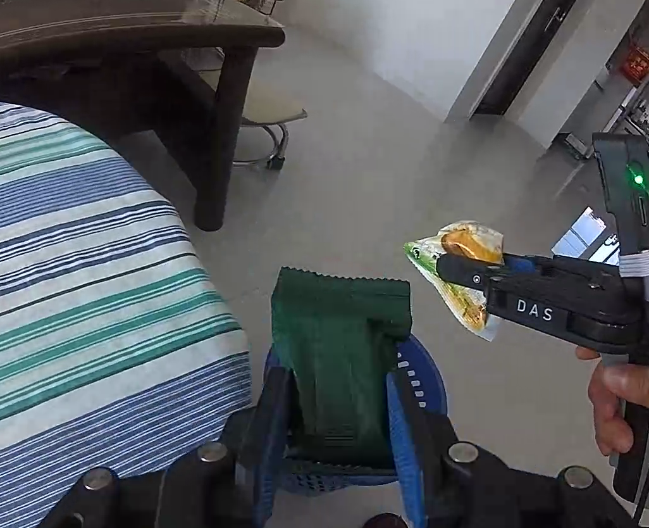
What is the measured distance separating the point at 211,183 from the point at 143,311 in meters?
0.649

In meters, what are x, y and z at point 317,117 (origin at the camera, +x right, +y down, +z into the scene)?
(-0.030, -0.595, 1.504)

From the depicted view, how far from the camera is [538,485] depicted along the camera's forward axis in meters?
0.064

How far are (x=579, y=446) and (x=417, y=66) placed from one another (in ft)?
6.883

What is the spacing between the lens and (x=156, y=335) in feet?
0.665

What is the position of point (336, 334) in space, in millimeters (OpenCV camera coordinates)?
(4, 23, 127)

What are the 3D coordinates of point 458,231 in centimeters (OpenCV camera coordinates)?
(8.9, -2.2, 24.8)

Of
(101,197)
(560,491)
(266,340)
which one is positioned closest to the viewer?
(560,491)

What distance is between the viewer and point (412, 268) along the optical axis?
42.21 inches

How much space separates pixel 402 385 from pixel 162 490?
71 millimetres

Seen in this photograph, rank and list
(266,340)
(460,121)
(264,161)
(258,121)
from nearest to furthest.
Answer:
(266,340) → (258,121) → (264,161) → (460,121)

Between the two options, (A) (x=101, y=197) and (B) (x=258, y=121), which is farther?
(B) (x=258, y=121)

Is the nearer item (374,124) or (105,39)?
(105,39)

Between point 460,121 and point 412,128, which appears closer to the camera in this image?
point 412,128

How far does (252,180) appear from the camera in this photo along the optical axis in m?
1.070

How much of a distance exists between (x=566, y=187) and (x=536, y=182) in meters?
0.495

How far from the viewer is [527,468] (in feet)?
2.456

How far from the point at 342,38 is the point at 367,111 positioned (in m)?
0.975

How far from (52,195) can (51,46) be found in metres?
0.289

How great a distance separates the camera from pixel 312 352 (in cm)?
12.3

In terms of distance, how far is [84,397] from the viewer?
16.3 centimetres

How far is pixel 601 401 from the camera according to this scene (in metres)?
0.167

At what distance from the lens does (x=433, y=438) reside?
3.23 inches
